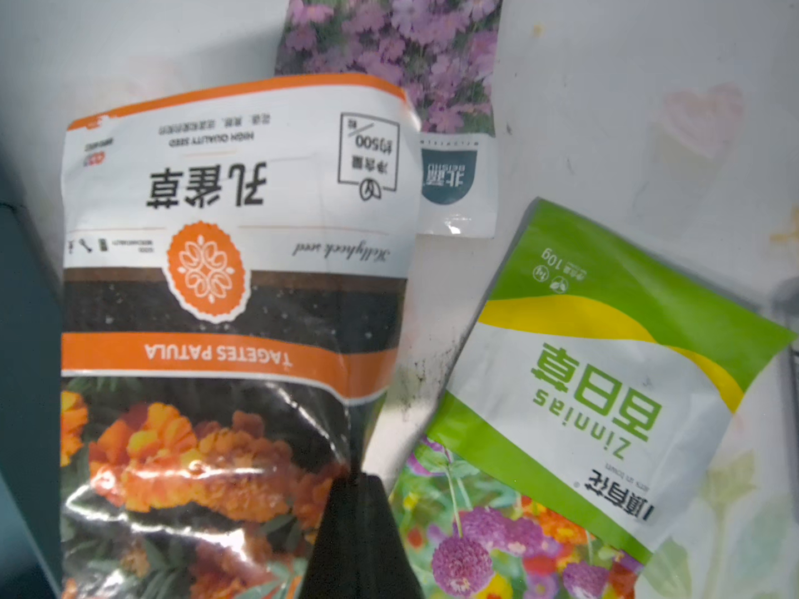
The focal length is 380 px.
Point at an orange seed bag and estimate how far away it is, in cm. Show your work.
Location: (224, 302)
Endpoints: (63, 335), (398, 338)
Apparent size = sqrt((398 - 63)^2 + (338 - 335)^2) = 335 px
Actual size: about 8.5 cm
Depth = focal length * actual size / apparent size = 380 * 8.5 / 335 = 9.6 cm
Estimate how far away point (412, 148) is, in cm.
9.4
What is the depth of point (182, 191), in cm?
9.2
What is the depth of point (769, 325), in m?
0.168
